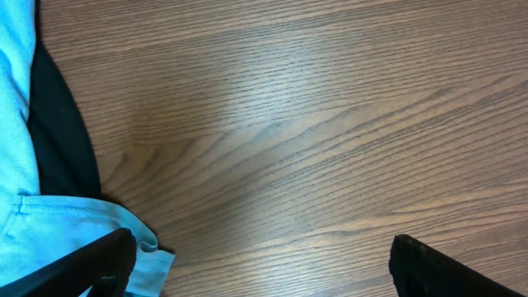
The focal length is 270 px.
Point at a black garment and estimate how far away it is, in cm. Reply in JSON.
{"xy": [67, 163], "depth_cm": 23.1}
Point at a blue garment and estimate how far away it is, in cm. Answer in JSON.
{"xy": [50, 223], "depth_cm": 22.0}
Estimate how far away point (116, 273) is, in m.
0.085
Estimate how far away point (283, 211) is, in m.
0.275
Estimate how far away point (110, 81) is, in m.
0.240
